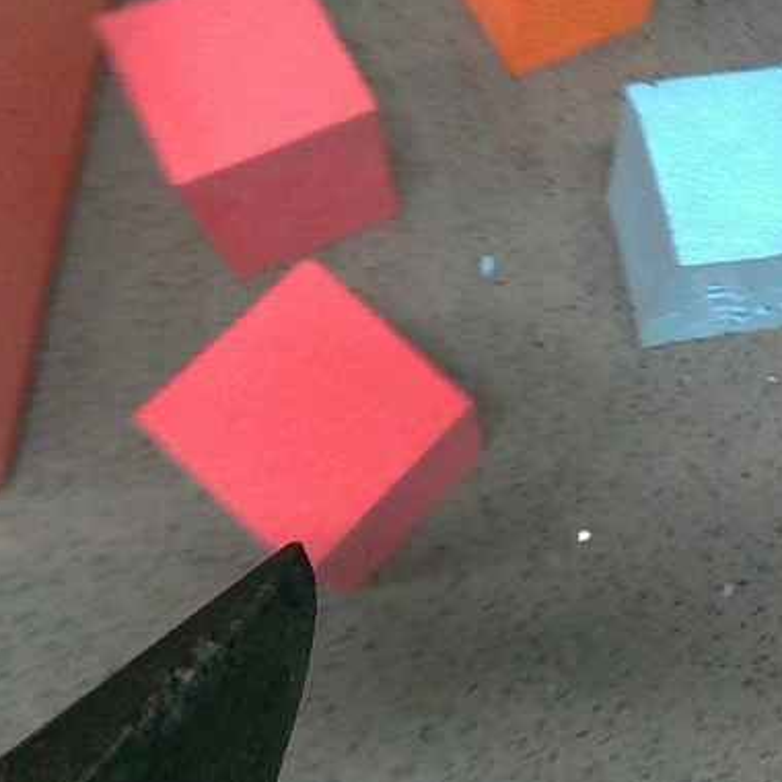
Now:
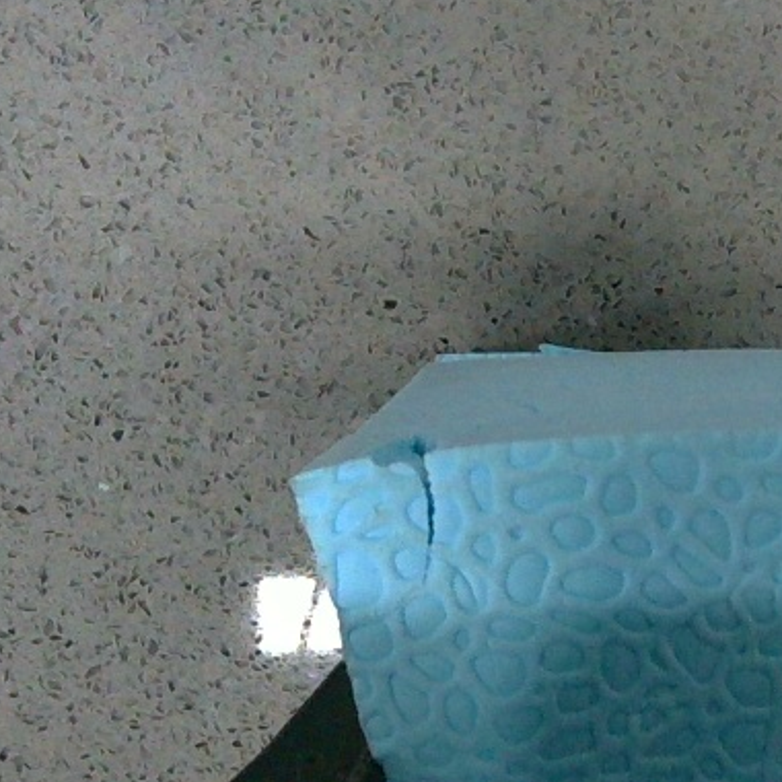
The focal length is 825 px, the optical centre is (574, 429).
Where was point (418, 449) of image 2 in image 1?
moved
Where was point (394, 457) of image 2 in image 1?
moved
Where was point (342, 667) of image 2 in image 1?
on the gripper
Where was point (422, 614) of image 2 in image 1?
moved
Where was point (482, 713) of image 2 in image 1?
moved
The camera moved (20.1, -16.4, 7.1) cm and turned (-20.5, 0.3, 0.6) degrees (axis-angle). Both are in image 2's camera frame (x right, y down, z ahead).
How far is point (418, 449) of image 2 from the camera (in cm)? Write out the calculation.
Same point in image 1: it moved, so can't triangulate
Estimated depth ≈ 6.3 cm
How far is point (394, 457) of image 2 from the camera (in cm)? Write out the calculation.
Same point in image 1: it moved, so can't triangulate
Estimated depth ≈ 6.0 cm
